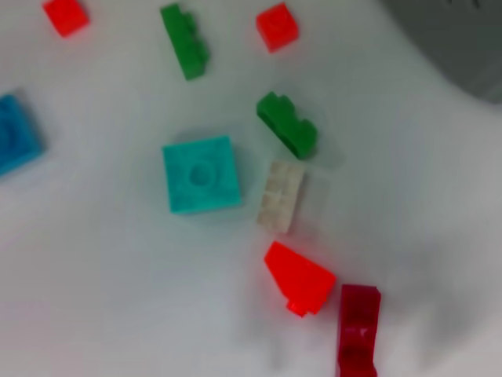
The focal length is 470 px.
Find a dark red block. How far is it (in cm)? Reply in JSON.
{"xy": [358, 330], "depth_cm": 20.7}
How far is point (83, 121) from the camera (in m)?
0.233
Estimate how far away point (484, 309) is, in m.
0.215
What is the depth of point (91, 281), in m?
0.220
